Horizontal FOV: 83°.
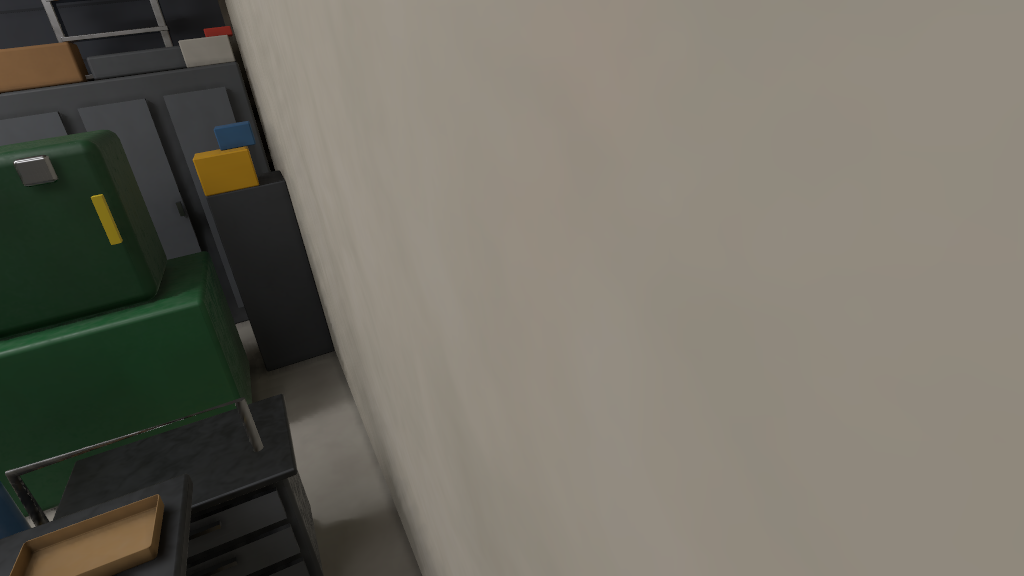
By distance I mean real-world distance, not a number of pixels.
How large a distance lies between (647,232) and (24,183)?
3086 mm

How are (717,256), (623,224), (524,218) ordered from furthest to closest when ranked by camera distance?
(524,218) > (623,224) > (717,256)

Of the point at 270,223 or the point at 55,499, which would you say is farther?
the point at 270,223

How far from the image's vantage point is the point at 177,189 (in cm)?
409.0

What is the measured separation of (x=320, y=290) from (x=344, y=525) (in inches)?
55.45

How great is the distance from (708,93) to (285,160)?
9.629ft

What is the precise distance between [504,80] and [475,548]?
742 millimetres

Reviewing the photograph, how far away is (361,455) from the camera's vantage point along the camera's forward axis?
9.519 feet

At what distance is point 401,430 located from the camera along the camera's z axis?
4.487 feet

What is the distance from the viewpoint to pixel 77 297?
270.9cm

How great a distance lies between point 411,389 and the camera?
3.306 feet

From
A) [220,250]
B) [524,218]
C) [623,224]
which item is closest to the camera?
[623,224]

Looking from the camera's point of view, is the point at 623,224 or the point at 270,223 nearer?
the point at 623,224

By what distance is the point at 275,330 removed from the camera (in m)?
3.750

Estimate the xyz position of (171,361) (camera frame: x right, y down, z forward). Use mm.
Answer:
(-1676, 362, 2833)

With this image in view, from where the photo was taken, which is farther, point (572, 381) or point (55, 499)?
point (55, 499)

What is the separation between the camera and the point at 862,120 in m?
0.140

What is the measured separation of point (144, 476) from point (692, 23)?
2.274 m

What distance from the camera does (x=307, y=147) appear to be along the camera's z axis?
5.009 feet

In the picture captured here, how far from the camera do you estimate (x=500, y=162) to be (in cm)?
35.4

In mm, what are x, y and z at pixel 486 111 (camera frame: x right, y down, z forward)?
(-16, -108, 351)

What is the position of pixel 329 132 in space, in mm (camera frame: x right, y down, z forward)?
(-330, -281, 1040)
